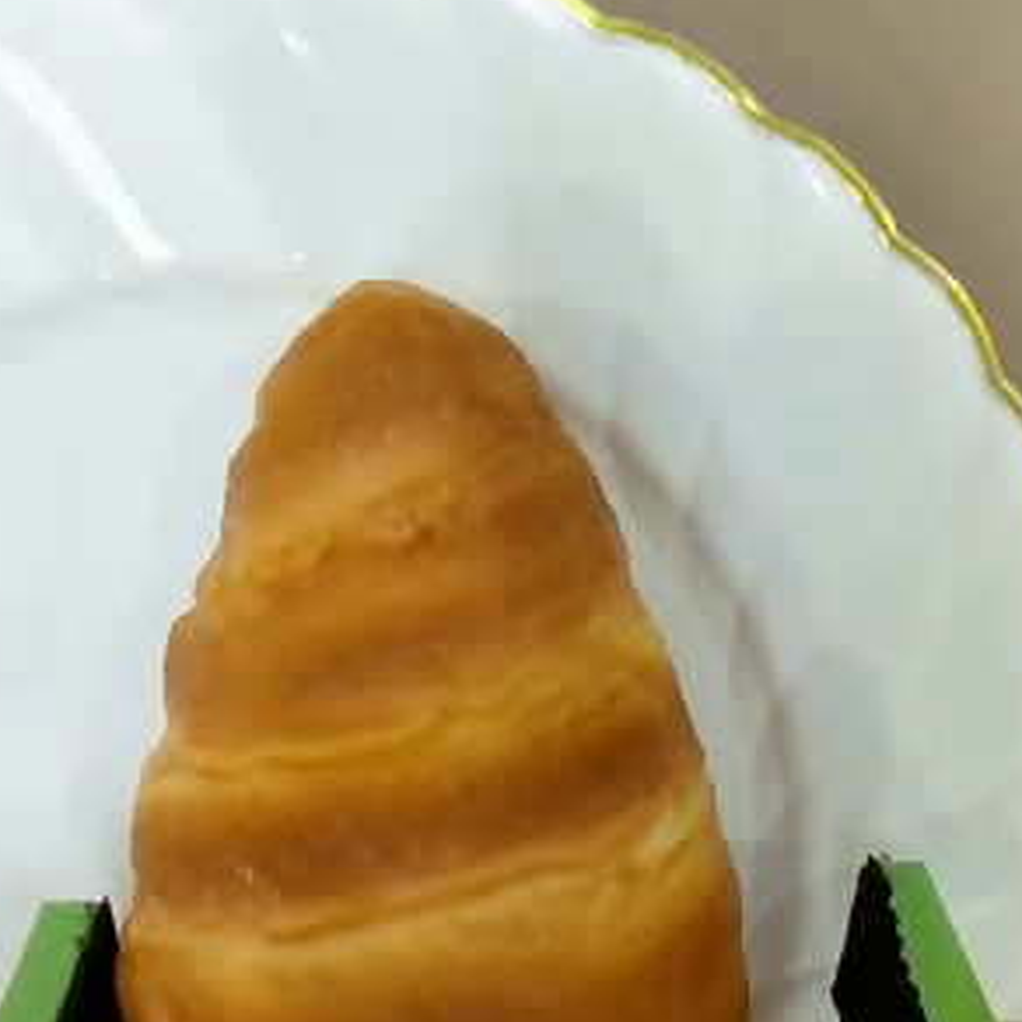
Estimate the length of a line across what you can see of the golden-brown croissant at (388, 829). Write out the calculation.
Actual size ≈ 6.1 cm
Endpoints: (131, 829), (719, 829)
Size in the image = 719 − 131 = 588 px
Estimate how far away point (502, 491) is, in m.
0.12
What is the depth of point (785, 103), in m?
0.14
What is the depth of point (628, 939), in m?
0.12
